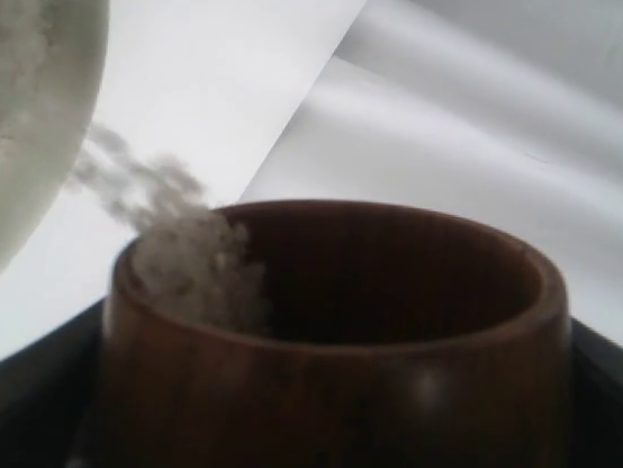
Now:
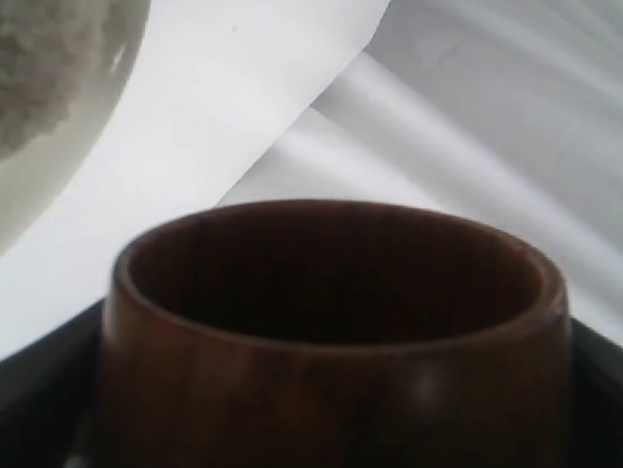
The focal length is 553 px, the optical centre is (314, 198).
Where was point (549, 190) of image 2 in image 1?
[604, 92]
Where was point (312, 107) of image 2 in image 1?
[335, 56]
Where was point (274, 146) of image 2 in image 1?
[304, 104]
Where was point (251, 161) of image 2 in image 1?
[284, 123]
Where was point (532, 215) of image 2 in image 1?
[589, 122]
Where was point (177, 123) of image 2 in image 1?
[195, 95]
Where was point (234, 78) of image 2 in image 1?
[244, 38]
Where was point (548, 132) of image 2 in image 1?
[593, 30]
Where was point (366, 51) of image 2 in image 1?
out of view
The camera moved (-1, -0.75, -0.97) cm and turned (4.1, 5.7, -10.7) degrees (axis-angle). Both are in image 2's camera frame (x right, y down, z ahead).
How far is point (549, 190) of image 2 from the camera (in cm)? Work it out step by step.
In image 1: (604, 92)
Lens distortion: small
Corrected for the turn = (604, 92) rotated by (-4.1, -5.7, 10.7) degrees = (546, 184)
Disparity in y = 184 - 190 = -6 px, too small to triangulate
Depth by eye ≈ 76.0 cm
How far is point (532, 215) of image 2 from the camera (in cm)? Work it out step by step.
In image 1: (589, 122)
Lens distortion: small
Corrected for the turn = (589, 122) rotated by (-4.1, -5.7, 10.7) degrees = (528, 209)
Disparity in y = 209 - 215 = -6 px, too small to triangulate
Depth by eye ≈ 73.1 cm
